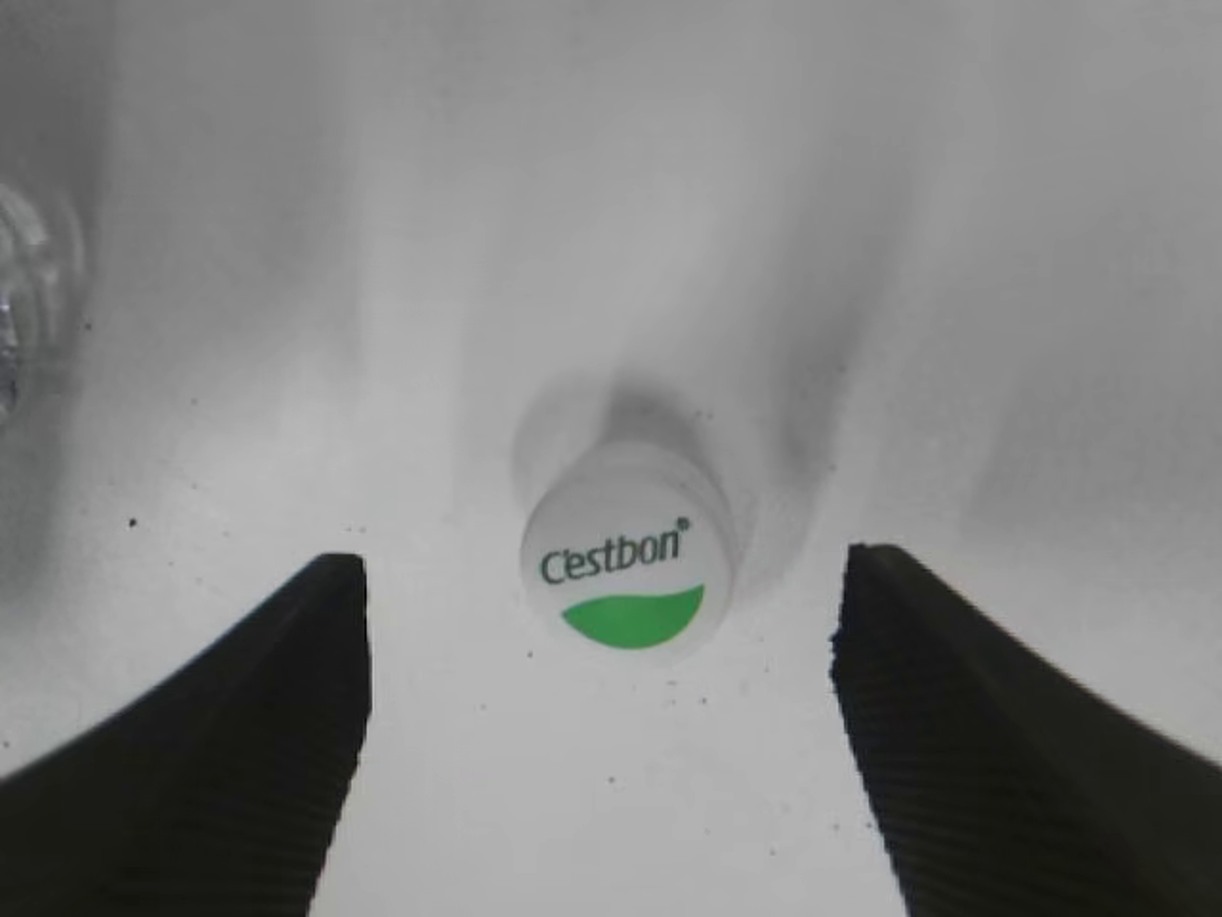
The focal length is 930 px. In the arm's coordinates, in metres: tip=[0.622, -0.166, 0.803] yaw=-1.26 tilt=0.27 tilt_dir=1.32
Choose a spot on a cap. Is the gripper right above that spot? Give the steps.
Cap: at (627, 554)
Where the gripper would land: (621, 587)
Offset right in the picture ≈ 0.002 m
Offset up in the picture ≈ 0.005 m
Picture right, in the arm's axes = (cos(yaw), sin(yaw)) = (cos(-1.26), sin(-1.26)) = (0.306, -0.952)
Picture up, in the arm's axes = (-sin(yaw), cos(yaw)) = (0.952, 0.306)
Move = offset right × picture right + offset up × picture up = 0.002 × (0.306, -0.952) + 0.005 × (0.952, 0.306) = (0.005, 0.000) m
Goal = tip + move = (0.622, -0.166) + (0.005, 0.000) = (0.627, -0.166) m
Distance to move = √(0.005² + 0.000²) = 0.005 m
Lined up (within 0.02 m)? 0.005 < 0.02, so yes
